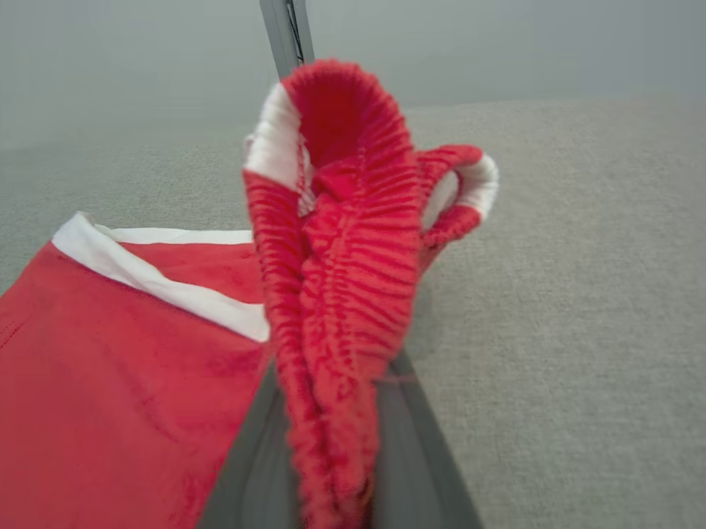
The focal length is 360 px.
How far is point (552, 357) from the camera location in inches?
5.96

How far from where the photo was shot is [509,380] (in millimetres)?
147

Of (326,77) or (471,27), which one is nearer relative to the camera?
(326,77)

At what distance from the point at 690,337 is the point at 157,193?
1.031 feet

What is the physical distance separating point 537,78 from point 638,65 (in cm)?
13.6

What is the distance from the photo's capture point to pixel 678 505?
117 millimetres

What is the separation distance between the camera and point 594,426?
0.440 feet

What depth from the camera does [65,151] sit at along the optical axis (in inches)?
13.21

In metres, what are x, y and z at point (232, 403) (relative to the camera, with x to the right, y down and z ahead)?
(-0.049, 0.056, 0.142)

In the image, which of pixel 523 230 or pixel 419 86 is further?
pixel 419 86

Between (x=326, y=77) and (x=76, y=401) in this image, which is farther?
(x=76, y=401)

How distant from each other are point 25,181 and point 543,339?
41.0 centimetres

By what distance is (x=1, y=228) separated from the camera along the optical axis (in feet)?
0.810

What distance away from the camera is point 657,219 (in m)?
0.197

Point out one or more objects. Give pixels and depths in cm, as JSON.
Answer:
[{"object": "ribbed elastic waistband", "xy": [337, 280], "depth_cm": 7.1}]

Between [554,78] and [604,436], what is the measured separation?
22.05 inches

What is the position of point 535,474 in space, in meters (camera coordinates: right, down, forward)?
(0.064, 0.074, 0.127)

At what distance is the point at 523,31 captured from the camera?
1.587 feet
